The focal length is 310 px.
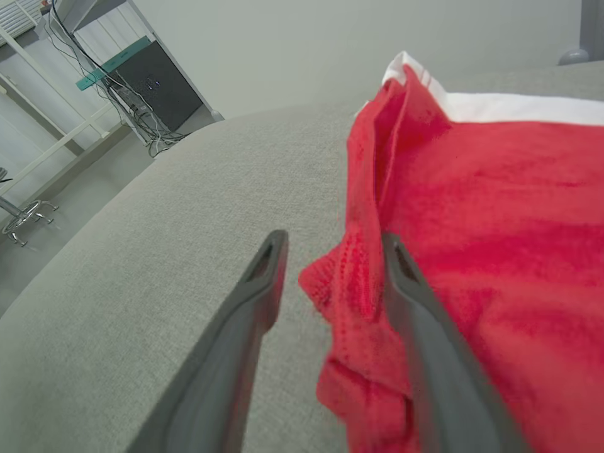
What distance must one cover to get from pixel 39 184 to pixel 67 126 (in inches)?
18.77

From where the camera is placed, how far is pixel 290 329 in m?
0.158

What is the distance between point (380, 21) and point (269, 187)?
438 millimetres

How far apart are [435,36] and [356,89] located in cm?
20.0

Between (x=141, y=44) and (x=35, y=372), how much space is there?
6.655ft

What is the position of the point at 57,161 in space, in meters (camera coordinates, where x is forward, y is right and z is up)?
(2.460, -1.839, 0.493)

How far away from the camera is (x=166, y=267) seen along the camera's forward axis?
0.263 meters

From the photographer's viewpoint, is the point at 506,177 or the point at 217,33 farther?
the point at 217,33

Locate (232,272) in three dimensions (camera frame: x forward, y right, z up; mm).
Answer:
(213, -46, -31)

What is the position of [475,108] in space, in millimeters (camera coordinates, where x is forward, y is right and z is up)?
(128, 78, 53)

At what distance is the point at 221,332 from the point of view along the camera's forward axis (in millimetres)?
74

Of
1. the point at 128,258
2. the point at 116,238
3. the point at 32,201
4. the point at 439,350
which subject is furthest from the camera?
the point at 32,201

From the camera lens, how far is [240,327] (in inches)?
2.96

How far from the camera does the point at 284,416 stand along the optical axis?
0.133 metres

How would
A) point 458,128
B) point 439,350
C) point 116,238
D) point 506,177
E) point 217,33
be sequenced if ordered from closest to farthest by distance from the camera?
point 439,350 → point 506,177 → point 458,128 → point 116,238 → point 217,33

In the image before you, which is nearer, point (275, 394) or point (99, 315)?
point (275, 394)

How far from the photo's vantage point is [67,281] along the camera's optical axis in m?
0.361

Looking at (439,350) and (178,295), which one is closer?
(439,350)

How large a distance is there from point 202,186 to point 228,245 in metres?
0.128

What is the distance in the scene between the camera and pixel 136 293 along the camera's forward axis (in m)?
0.261

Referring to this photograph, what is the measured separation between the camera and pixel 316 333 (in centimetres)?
14.9

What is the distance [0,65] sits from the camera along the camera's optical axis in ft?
7.070

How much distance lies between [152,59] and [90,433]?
2065 mm
